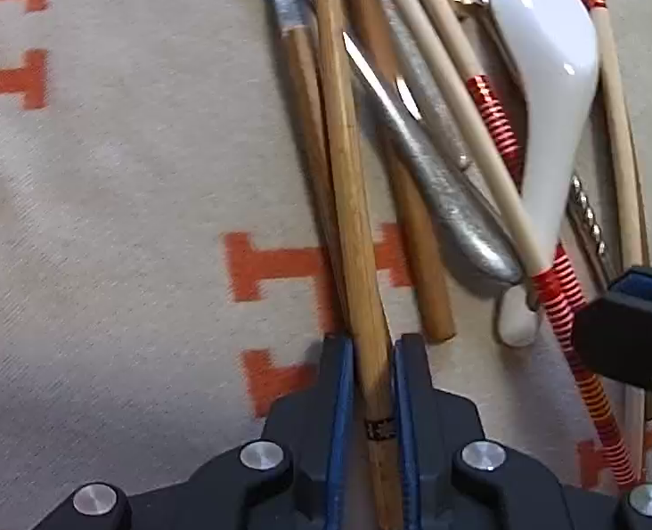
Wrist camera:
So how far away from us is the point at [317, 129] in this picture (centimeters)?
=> 12.4
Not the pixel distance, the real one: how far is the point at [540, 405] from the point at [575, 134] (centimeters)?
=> 7.3
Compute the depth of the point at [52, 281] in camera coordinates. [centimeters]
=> 11.4
